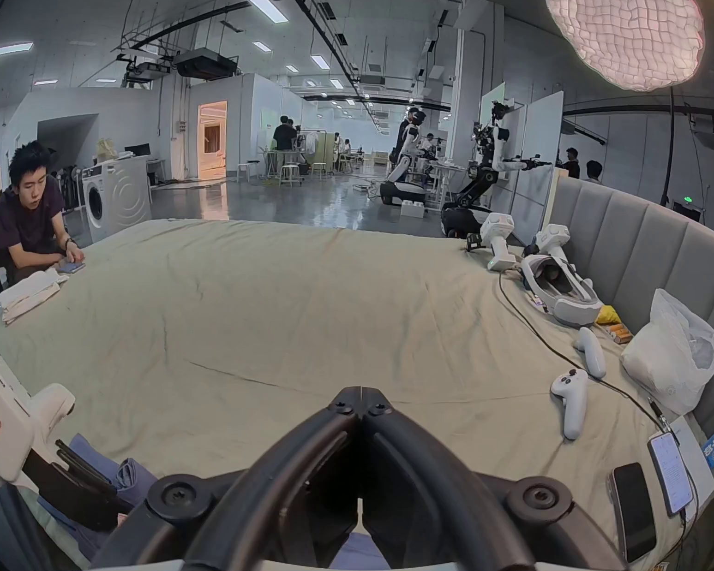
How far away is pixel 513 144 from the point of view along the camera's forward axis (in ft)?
9.361

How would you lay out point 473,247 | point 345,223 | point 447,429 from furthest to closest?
1. point 345,223
2. point 473,247
3. point 447,429

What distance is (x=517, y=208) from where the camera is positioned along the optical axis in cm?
282.4

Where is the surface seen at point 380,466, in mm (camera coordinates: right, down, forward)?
(7, 61, 75)

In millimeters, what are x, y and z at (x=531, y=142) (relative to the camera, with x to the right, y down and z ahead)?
(2055, -1666, 2318)

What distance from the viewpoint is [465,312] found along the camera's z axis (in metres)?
0.548

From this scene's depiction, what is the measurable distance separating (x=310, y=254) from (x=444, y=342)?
474mm

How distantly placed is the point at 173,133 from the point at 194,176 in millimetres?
1422

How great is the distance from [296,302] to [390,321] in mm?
199

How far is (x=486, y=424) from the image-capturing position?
302 mm

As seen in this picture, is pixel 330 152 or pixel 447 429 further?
pixel 330 152

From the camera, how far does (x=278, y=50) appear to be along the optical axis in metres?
4.811

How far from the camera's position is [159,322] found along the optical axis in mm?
423

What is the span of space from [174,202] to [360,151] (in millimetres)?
4467

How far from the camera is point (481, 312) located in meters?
0.550

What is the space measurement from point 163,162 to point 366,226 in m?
6.420

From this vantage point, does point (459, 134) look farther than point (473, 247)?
Yes

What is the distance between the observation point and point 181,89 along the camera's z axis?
4674 mm

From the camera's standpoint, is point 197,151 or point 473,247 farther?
point 197,151

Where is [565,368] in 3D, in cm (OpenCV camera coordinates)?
(39.8, 16.5, 38.2)

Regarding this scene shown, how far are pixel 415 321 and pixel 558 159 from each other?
258.7cm

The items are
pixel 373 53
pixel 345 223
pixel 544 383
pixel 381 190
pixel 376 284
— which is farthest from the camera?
pixel 373 53

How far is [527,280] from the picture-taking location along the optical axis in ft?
2.079
